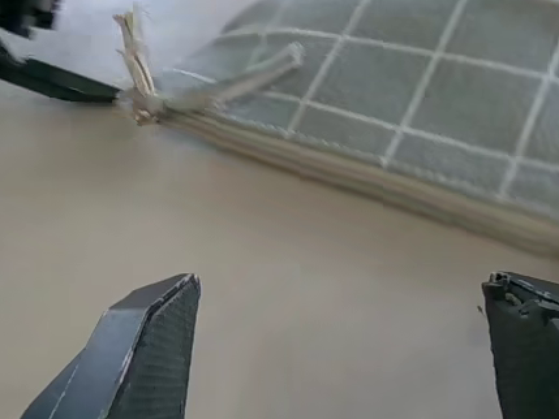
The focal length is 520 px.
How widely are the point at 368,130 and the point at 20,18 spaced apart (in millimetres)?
178

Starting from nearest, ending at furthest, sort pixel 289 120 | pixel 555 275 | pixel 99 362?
1. pixel 99 362
2. pixel 555 275
3. pixel 289 120

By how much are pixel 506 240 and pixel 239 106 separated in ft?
0.371

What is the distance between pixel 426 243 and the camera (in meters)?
0.152

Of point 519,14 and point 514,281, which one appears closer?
point 514,281

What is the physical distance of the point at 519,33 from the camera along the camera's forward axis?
17.6 cm

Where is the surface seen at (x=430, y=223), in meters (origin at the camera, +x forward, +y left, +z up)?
(0.157, -0.047, -0.004)

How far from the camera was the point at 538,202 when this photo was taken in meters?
0.143

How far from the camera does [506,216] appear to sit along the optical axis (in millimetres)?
144

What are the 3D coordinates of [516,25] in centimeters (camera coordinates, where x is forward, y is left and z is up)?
(17.8, -8.2, 6.3)

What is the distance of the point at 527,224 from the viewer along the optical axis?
14.1cm

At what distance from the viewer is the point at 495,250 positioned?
14.6 centimetres

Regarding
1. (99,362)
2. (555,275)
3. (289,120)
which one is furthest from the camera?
(289,120)

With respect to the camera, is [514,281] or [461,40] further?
[461,40]

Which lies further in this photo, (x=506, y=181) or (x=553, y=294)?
(x=506, y=181)

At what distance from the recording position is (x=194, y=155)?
20.6 centimetres

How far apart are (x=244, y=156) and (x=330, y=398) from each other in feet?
0.343

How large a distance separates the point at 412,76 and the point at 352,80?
0.072 ft

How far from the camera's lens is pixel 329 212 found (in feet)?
0.550

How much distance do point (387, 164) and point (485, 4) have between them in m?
0.072

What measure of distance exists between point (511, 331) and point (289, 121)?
124 millimetres

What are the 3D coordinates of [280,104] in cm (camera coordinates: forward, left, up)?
(19.9, -0.1, 4.0)

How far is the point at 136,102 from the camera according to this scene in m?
0.231
